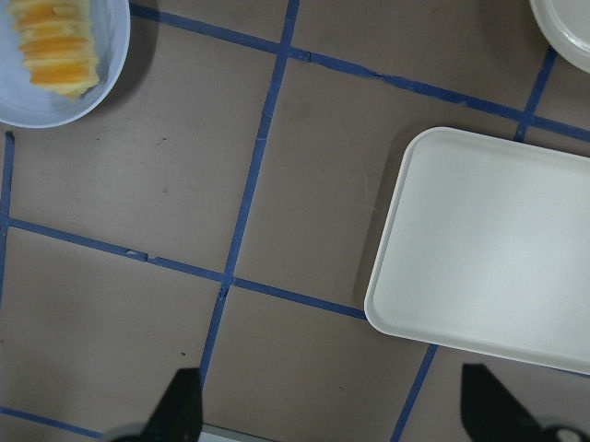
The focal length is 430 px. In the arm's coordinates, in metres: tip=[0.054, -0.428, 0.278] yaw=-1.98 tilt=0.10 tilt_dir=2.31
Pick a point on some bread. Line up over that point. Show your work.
Bread: pixel (58, 46)
Where the gripper would land: (320, 220)
Error right in the picture ≈ -0.220 m
Error up in the picture ≈ 0.166 m
Picture right, in the arm's axes = (cos(yaw), sin(yaw)) = (cos(-1.98), sin(-1.98)) = (-0.398, -0.917)
Picture up, in the arm's axes = (-sin(yaw), cos(yaw)) = (0.917, -0.398)
Move = error right × picture right + error up × picture up = -0.220 × (-0.398, -0.917) + 0.166 × (0.917, -0.398) = (0.240, 0.136) m
New position = tip + move = (0.054, -0.428) + (0.240, 0.136) = (0.294, -0.292) m
Distance to move = √(0.240² + 0.136²) = 0.276 m
Lined up already (within 0.02 m)? 0.276 ≥ 0.02, so no
